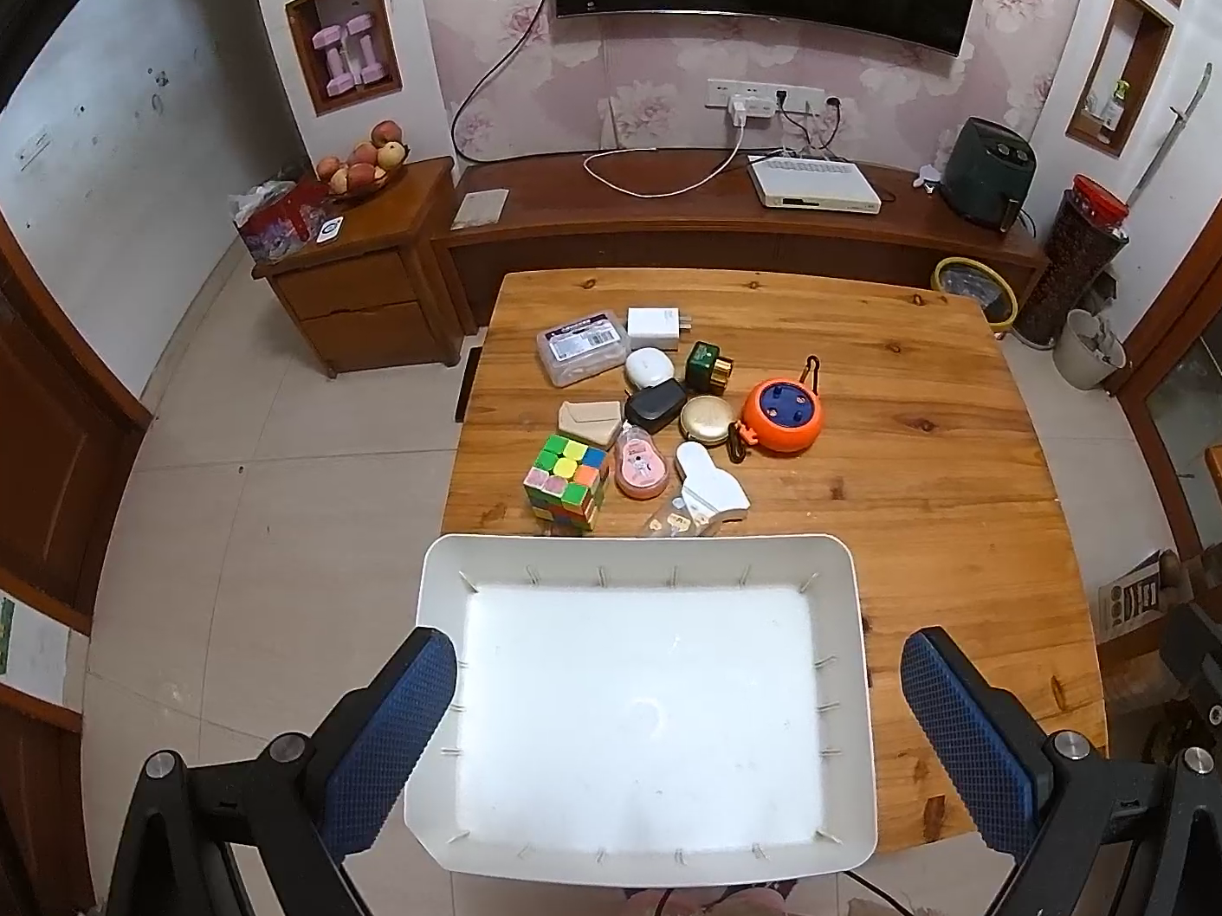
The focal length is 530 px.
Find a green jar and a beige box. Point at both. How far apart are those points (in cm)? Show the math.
Green jar: pixel (707, 364), depth ≈ 50.9 cm
Beige box: pixel (590, 420), depth ≈ 48.8 cm
Offset in the image plane ≈ 12.4 cm
Depth offset = 50.9 - 48.8 = 2.1 cm
Straight-line distance = √(offset in the image plane² + depth offset²) = √(12.4² + 2.1²) = 12.6 cm
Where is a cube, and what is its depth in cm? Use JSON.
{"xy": [566, 479], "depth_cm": 42.6}
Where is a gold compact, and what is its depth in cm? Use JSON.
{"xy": [709, 418], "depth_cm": 50.1}
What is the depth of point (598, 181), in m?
1.245
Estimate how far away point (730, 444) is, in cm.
50.1
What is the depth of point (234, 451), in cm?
123.8
